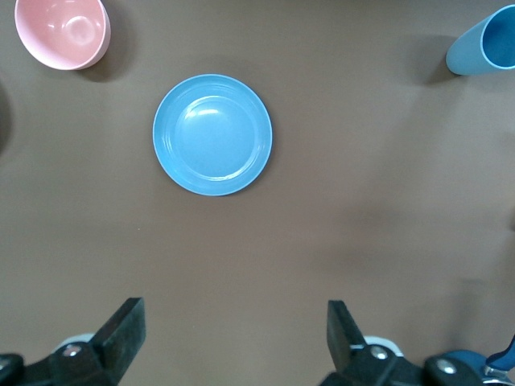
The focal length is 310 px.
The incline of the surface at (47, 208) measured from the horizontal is 0°.
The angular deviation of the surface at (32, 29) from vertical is 26°.
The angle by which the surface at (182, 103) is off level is 15°.
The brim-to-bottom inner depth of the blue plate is 14mm.
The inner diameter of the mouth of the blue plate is 187mm.
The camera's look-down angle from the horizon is 79°.
